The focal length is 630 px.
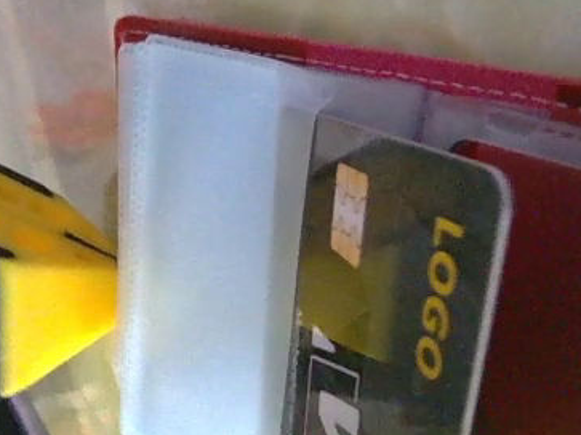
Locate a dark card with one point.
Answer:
(399, 347)

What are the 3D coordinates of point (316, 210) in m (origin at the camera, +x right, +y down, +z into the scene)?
(0.003, -0.001, 0.085)

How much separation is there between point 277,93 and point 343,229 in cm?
2.7

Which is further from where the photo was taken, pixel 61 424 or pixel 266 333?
pixel 61 424

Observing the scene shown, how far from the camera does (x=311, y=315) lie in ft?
0.288

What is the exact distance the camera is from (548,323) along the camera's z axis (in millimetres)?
79

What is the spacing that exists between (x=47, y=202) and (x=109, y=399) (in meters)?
0.066

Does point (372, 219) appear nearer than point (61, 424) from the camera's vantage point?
Yes

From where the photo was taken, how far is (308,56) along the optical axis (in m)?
0.106

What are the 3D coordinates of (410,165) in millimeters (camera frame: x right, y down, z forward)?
(13, -5, 67)

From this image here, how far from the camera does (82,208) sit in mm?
185

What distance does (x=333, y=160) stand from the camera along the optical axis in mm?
81

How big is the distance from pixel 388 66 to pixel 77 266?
88mm

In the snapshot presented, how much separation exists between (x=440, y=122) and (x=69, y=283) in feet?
0.305

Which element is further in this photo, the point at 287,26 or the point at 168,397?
the point at 168,397

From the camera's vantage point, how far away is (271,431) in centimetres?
10.5

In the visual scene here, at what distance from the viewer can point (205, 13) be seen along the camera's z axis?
12.7 centimetres

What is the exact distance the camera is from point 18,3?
199mm
